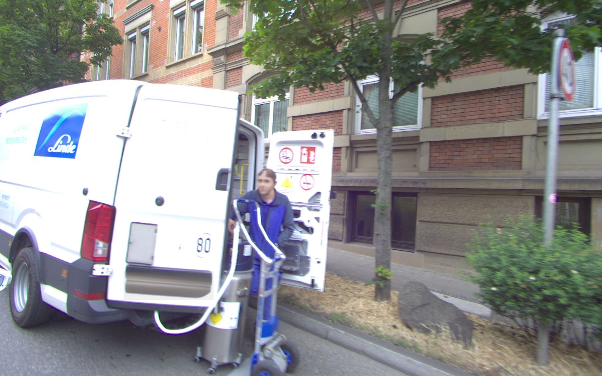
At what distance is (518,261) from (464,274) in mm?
3549

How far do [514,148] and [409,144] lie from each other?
6.49 ft

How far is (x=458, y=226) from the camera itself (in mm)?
6192

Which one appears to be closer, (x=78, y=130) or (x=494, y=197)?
(x=78, y=130)

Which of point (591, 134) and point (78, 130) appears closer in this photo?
point (78, 130)

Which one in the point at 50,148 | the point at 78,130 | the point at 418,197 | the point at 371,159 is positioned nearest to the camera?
the point at 78,130

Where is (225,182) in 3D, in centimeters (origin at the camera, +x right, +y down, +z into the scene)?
(-62, -11, 249)

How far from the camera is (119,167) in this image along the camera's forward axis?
235 centimetres

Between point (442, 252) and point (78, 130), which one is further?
point (442, 252)

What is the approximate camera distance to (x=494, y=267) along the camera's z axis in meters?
2.97

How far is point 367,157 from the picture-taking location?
302 inches

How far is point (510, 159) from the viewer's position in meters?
5.82

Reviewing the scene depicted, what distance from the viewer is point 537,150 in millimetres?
5621

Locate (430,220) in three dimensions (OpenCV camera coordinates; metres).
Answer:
(2.69, 0.48, 6.49)

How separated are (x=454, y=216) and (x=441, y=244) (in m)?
0.59

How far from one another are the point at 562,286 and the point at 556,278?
8 centimetres

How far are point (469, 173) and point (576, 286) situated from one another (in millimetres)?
3894

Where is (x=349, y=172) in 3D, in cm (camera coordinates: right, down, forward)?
(119, -58, 777)

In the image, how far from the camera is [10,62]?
35.8ft

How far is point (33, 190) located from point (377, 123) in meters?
3.86

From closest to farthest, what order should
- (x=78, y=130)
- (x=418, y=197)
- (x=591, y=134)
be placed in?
(x=78, y=130)
(x=591, y=134)
(x=418, y=197)

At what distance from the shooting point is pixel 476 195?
19.9 ft

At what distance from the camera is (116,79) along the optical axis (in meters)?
2.57
